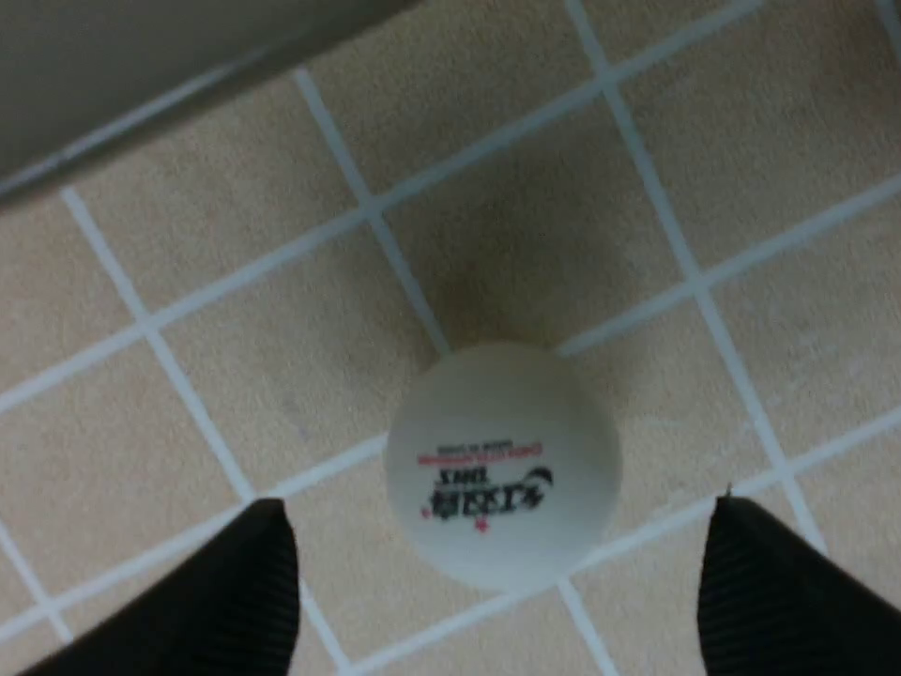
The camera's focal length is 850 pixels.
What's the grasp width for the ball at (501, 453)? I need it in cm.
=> 3.5 cm.
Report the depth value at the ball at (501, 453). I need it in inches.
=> 4.8 in.
